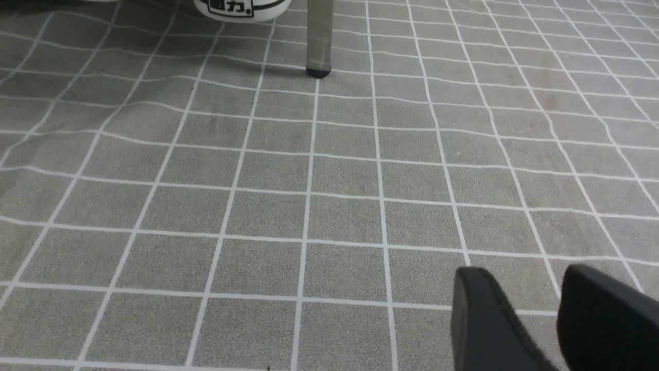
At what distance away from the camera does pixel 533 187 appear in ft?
1.046

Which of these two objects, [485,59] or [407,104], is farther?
[485,59]

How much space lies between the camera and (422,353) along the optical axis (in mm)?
225

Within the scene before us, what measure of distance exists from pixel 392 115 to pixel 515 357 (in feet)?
0.969

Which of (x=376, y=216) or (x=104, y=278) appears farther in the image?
(x=376, y=216)

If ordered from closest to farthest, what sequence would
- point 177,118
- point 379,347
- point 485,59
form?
point 379,347
point 177,118
point 485,59

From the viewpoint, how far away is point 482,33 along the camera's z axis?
0.488m

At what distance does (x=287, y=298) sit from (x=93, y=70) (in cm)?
26.6

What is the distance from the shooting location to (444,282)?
0.840ft

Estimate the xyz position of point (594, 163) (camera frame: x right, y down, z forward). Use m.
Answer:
(0.194, -0.019, 0.344)

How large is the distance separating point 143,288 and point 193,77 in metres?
0.204

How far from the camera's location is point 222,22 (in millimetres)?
458

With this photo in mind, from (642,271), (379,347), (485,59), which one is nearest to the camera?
(379,347)

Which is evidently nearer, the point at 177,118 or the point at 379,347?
the point at 379,347

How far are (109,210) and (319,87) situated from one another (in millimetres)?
193

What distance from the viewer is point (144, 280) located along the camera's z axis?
0.243m

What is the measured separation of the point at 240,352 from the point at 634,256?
0.774 ft

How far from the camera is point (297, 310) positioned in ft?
0.776

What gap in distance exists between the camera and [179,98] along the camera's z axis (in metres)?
0.362

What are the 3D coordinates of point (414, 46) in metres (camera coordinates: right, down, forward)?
(0.082, -0.140, 0.456)

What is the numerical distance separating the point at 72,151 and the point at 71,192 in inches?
1.58

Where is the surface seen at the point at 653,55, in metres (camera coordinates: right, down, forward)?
(0.334, -0.138, 0.481)

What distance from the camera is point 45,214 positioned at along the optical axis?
0.880 feet
